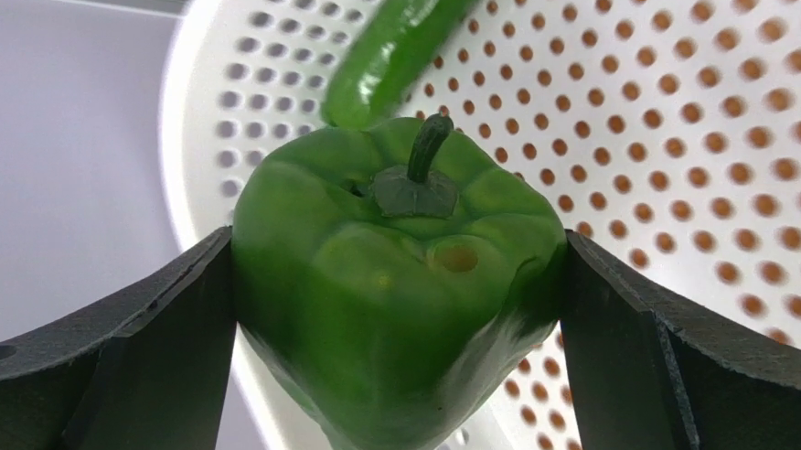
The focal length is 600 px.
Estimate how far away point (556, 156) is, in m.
0.22
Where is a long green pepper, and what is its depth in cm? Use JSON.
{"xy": [429, 3], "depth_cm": 21.6}
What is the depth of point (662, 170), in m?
0.20
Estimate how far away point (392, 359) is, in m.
0.10
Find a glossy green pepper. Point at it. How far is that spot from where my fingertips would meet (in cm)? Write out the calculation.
Where the fingertips would meet: at (403, 250), depth ≈ 14.9 cm
Glossy green pepper: at (400, 241), depth ≈ 11.1 cm
Ahead = object depth - fingertip depth = 11.1 - 14.9 = -3.8 cm
Right of the fingertips ≈ 0.0 cm
Down from the fingertips ≈ -0.7 cm
Distance = sqrt(ahead^2 + right^2 + down^2) = sqrt((-3.8)^2 + 0.0^2 + (-0.7)^2) = 3.9 cm
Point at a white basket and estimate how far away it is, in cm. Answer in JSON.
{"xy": [713, 67], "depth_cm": 18.4}
